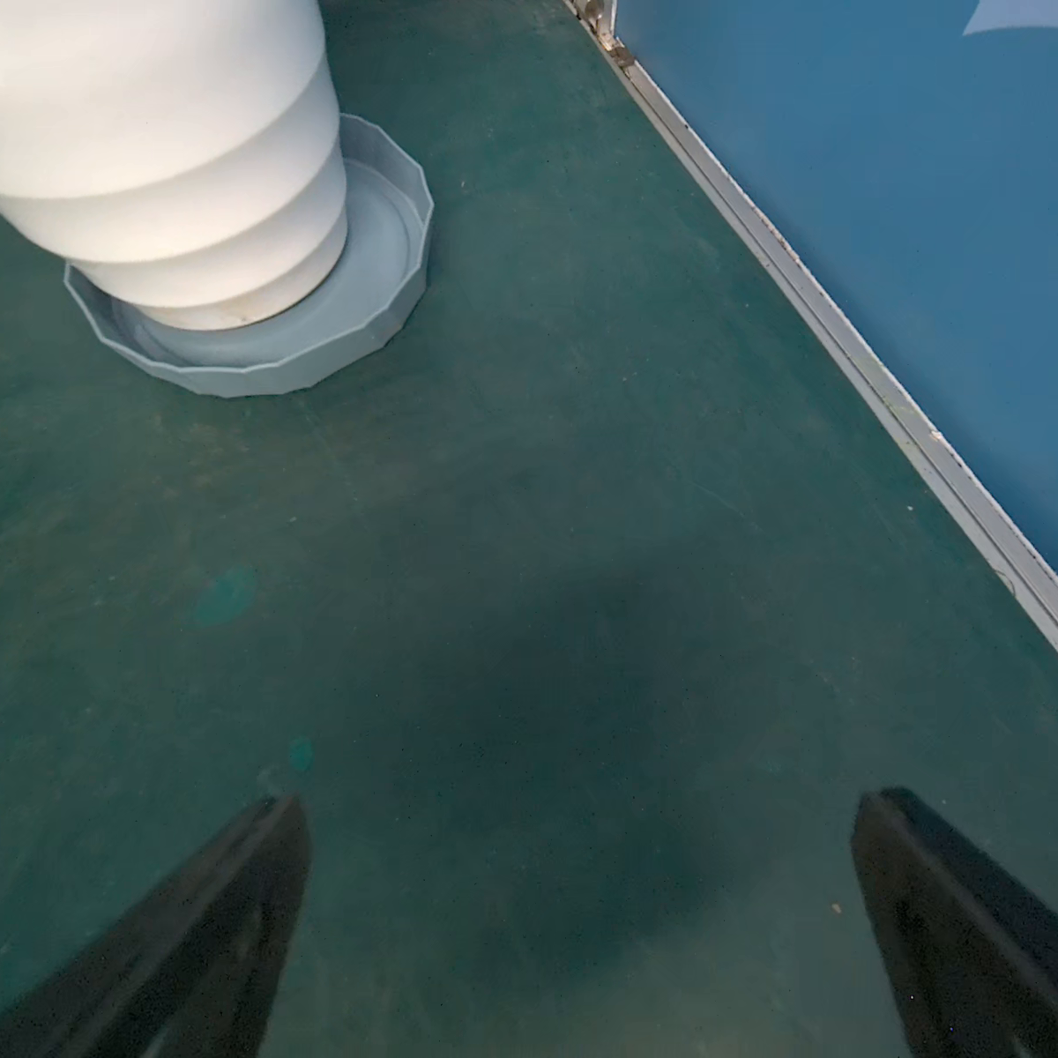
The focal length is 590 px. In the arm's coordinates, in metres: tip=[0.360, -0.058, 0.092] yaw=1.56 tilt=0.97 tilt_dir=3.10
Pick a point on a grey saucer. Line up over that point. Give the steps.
Grey saucer: pixel (278, 354)
Going straight down, the gripper lands at: (554, 857)
Offset right in the image ≈ -0.109 m
Offset up in the image ≈ 0.155 m
Image right, in the arm's axes = (cos(yaw), sin(yaw)) = (cos(1.56), sin(1.56)) = (0.011, 1.000)
Image up, in the arm's axes = (-sin(yaw), cos(yaw)) = (-1.000, 0.011)
Move = offset right × image right + offset up × image up = -0.109 × (0.011, 1.000) + 0.155 × (-1.000, 0.011) = (-0.156, -0.107) m
New position = tip + move = (0.360, -0.058) + (-0.156, -0.107) = (0.204, -0.165) m
Distance to move = √((-0.156)² + (-0.107)²) = 0.189 m
Lined up before moving (within 0.02 m)? 0.189 ≥ 0.02, so no
